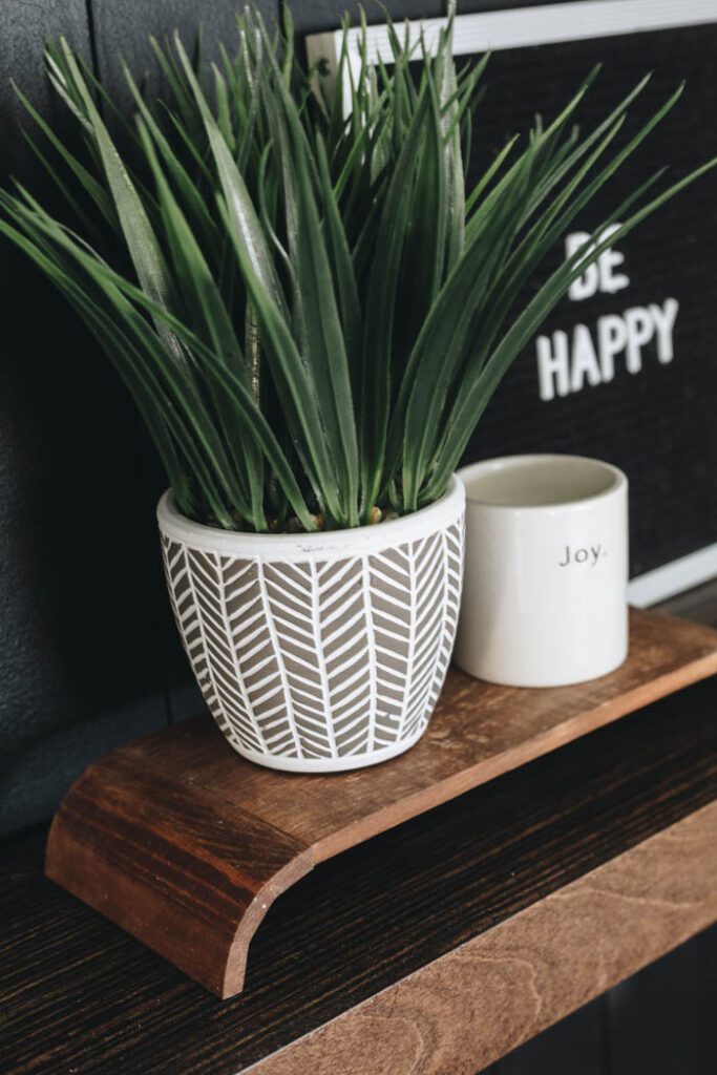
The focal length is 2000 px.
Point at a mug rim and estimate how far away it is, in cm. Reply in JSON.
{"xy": [542, 458], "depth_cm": 105.1}
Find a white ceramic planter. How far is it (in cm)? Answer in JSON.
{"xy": [318, 631], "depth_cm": 85.9}
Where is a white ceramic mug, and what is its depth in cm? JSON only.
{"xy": [544, 571], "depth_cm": 96.3}
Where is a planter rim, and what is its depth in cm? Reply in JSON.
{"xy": [312, 541], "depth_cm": 84.5}
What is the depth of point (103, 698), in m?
1.003
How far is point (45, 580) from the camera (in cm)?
96.3
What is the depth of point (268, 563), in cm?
84.7
